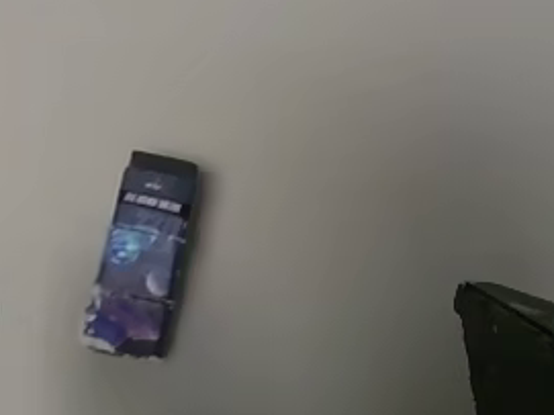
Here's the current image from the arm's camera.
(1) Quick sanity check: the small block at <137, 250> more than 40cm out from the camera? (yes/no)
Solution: No.
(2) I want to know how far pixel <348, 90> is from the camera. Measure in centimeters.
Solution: 19cm, roughly.
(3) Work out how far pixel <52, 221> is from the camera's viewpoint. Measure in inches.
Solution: That's 7in.
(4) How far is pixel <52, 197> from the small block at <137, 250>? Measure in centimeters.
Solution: The distance is about 3cm.
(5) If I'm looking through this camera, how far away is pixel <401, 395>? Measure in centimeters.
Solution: It's about 18cm away.
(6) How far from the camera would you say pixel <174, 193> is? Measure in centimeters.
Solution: About 17cm from the camera.
